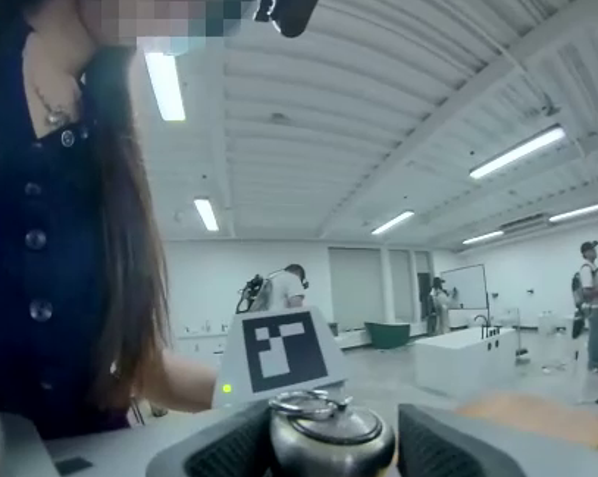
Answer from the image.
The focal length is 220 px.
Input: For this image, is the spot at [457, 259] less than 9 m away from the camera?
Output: Yes.
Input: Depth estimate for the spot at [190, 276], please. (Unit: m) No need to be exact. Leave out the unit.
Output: 4.2
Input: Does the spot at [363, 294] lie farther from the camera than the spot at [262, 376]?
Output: Yes.
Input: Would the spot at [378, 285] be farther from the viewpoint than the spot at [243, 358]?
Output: Yes.
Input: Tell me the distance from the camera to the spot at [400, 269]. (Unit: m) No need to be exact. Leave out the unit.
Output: 4.9
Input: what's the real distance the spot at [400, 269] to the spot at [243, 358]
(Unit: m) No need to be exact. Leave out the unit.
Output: 5.4
